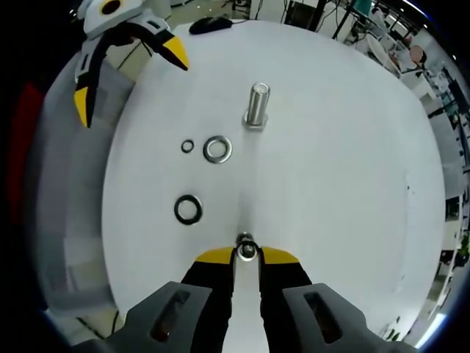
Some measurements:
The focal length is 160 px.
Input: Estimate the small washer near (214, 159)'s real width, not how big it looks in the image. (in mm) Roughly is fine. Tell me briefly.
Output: 36 millimetres
